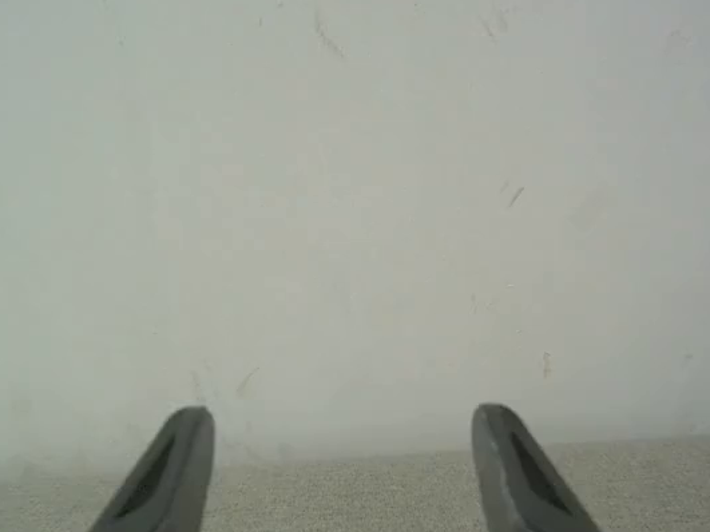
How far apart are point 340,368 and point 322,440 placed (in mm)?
68

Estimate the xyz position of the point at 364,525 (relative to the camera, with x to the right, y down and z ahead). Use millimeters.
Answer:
(5, 122, 298)

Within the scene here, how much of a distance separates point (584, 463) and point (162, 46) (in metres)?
0.33

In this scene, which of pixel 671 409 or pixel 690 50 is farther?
pixel 671 409

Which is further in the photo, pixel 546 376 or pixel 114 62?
pixel 546 376

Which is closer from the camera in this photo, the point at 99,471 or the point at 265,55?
the point at 265,55

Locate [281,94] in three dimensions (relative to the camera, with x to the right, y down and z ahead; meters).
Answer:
(-0.044, -0.104, 0.413)

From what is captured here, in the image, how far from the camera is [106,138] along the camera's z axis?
1.385 feet

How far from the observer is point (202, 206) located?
0.44 meters

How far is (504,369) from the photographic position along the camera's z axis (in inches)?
19.37

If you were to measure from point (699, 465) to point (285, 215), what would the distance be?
0.28 m

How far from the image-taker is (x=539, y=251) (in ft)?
1.50

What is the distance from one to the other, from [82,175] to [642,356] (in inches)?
16.47

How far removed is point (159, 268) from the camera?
1.498 feet

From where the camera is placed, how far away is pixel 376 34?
1.319ft

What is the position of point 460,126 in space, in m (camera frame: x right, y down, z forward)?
(0.067, -0.088, 0.423)

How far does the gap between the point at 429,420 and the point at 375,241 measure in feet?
0.51

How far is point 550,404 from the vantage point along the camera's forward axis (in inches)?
19.86

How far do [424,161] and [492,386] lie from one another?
0.18m

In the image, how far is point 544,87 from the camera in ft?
1.36

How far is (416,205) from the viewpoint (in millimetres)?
442
